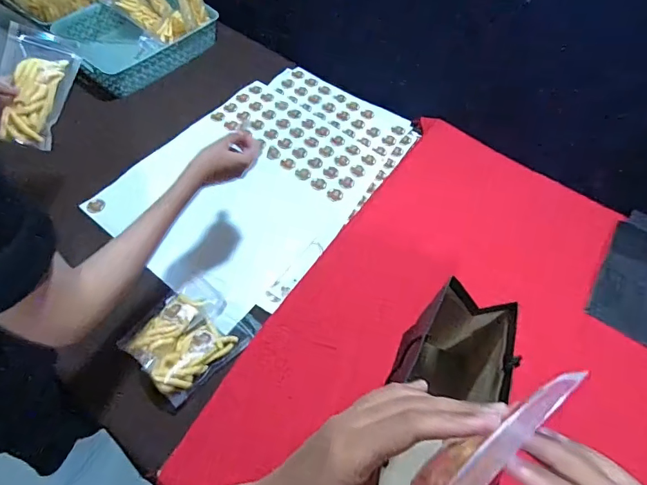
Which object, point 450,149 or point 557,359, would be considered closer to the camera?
point 557,359

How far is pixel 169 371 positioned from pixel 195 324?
74 mm

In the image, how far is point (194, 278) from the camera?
29.18 inches

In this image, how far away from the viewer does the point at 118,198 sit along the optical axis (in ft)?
2.667

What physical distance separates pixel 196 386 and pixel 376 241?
377mm

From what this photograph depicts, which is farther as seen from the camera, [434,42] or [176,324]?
[434,42]

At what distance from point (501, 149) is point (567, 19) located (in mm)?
274

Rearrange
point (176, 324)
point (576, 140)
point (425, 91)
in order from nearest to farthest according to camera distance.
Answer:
point (176, 324) < point (576, 140) < point (425, 91)

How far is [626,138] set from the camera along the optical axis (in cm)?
85.4

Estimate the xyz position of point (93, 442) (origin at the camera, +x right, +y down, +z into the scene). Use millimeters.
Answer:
(-640, 546, 1260)

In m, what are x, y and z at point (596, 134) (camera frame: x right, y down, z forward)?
(0.511, -0.208, 0.871)

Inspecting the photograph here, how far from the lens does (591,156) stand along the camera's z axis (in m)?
0.891

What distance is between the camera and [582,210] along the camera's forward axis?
2.811 ft

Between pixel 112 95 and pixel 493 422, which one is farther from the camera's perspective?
pixel 112 95

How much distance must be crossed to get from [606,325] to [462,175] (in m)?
0.340

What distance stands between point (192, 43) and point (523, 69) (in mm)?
720

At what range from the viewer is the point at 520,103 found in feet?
3.005

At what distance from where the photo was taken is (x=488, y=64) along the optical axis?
0.911 m

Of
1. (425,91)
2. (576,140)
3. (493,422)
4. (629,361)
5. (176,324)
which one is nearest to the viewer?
(493,422)

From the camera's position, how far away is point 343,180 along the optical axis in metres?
0.886

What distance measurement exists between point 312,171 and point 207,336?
15.17 inches

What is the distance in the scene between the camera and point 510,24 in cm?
85.2

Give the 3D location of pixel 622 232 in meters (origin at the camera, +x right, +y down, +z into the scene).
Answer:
(0.513, -0.023, 0.823)
